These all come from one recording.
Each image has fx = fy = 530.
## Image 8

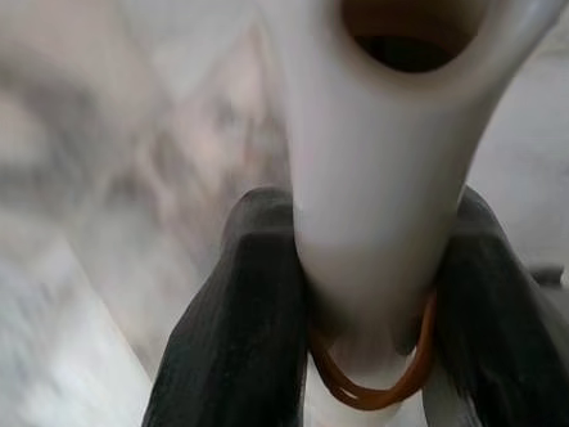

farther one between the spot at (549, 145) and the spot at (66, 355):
the spot at (66, 355)
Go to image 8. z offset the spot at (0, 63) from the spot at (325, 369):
73.8cm
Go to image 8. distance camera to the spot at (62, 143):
76.7cm
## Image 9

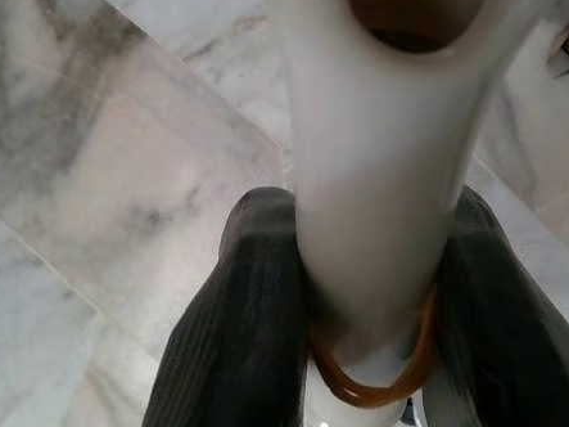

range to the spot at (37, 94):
73.8cm
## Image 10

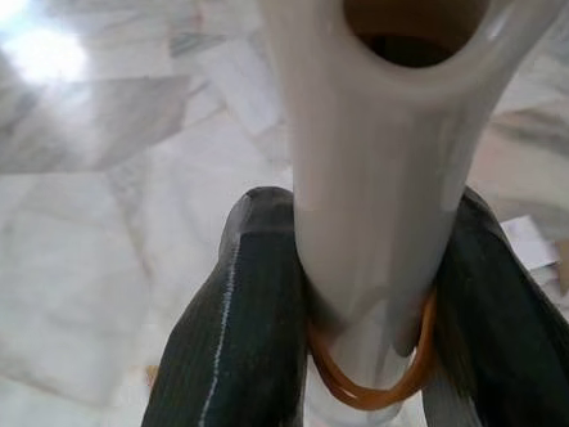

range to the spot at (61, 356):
96.7cm
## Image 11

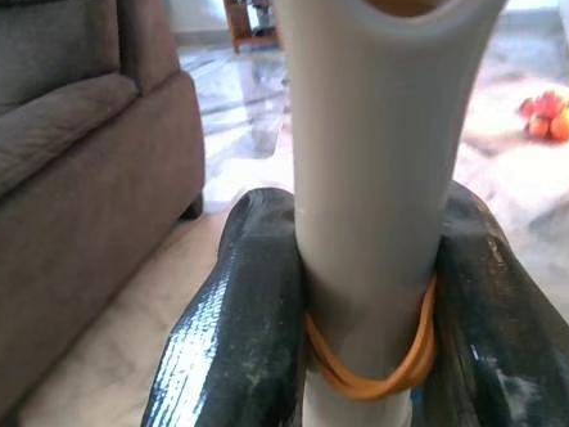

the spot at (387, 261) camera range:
6.7cm
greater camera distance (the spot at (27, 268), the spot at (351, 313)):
the spot at (27, 268)
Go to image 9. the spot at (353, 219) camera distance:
6.2cm
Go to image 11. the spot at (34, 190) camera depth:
100.2cm
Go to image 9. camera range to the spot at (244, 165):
70.0cm
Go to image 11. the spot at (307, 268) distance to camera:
7.3cm
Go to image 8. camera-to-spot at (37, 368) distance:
83.5cm
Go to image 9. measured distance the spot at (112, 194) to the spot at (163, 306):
16.7cm
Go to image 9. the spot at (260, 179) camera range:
69.8cm
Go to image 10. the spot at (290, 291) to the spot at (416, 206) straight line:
1.9cm
